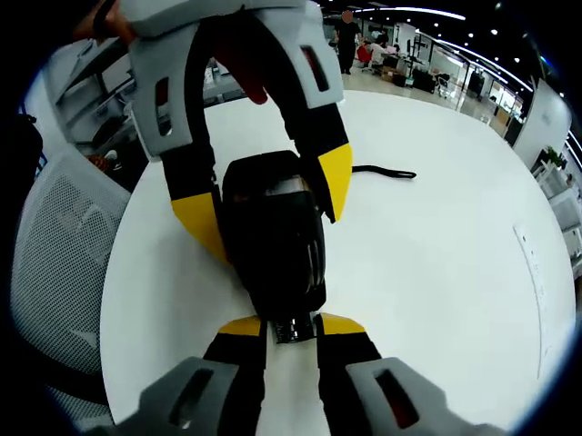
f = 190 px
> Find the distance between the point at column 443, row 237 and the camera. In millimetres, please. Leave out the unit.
150
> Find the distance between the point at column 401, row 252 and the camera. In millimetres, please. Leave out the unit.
146
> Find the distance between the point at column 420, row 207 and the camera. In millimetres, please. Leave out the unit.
172
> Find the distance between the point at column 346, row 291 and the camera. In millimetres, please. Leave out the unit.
132
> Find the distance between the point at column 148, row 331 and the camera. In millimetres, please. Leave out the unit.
111
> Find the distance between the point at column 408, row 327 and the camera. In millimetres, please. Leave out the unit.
111
